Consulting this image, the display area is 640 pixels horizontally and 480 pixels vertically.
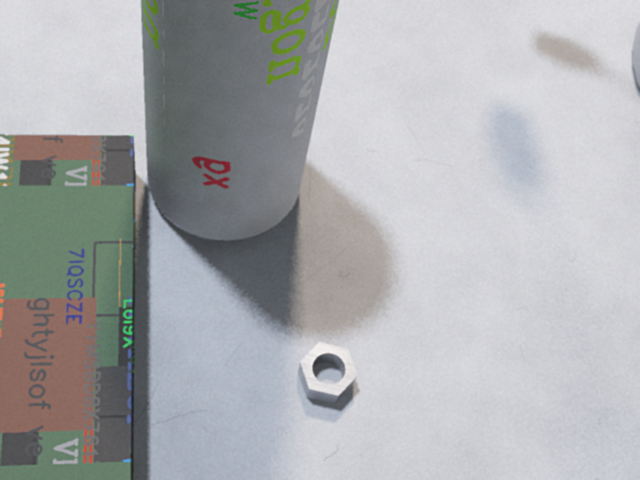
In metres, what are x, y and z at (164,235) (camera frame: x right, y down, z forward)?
(-0.052, -0.002, 0.362)

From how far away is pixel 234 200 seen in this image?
1.099 ft

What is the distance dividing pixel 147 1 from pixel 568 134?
0.19 m

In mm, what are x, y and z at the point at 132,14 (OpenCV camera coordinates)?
(-70, -85, 403)

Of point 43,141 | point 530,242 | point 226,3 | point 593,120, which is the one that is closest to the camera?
point 226,3

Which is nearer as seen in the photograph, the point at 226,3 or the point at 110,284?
the point at 226,3

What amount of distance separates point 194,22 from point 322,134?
13.1 centimetres

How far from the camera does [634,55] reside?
1.371ft

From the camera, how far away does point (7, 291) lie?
1.047ft

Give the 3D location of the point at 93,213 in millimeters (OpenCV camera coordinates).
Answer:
(-70, -8, 335)

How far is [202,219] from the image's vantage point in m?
0.35

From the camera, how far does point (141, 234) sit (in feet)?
1.18

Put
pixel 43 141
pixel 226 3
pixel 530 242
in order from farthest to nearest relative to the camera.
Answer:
1. pixel 530 242
2. pixel 43 141
3. pixel 226 3

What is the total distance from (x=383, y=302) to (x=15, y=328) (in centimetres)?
12.0

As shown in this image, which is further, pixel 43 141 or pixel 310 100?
pixel 43 141

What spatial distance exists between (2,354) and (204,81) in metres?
0.10

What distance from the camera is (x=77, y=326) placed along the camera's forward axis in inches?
12.47

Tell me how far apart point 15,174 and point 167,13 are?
0.321 ft

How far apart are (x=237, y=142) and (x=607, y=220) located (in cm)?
15.2

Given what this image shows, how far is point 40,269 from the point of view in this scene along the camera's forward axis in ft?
1.06

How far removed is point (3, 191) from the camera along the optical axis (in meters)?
0.33

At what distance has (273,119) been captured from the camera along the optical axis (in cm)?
30.0

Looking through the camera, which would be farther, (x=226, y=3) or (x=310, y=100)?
(x=310, y=100)
